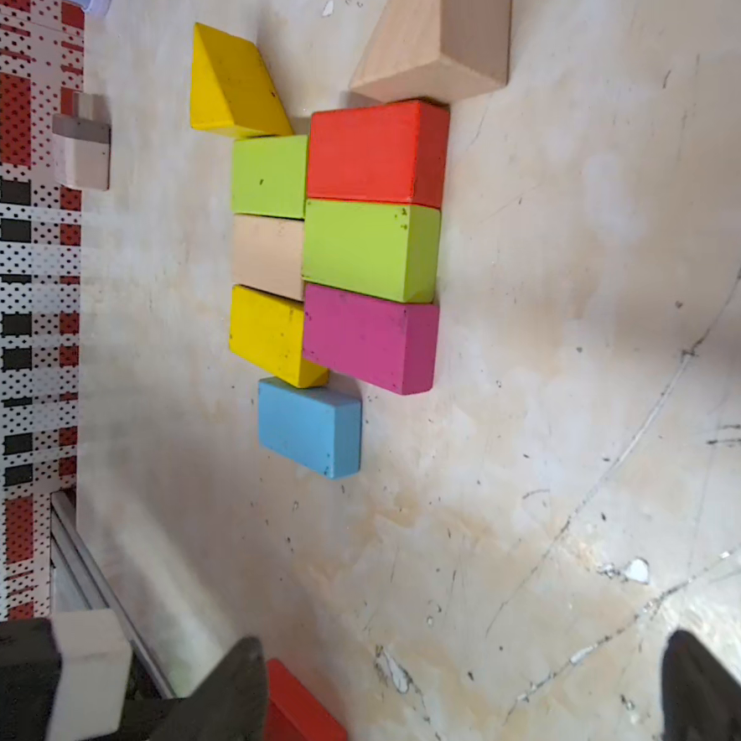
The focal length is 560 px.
Operator: i wonder if the blue brick is wider than 0.6 in
A) No
B) Yes
Robot: B
Operator: I need to know which of the tan wedge at (443,26) and the yellow wedge at (234,80) is farther from the camera.
A) the tan wedge
B) the yellow wedge
Robot: B
Operator: Estimate how far from the lens the blue brick is.
A) 9 in
B) 13 in
Robot: A
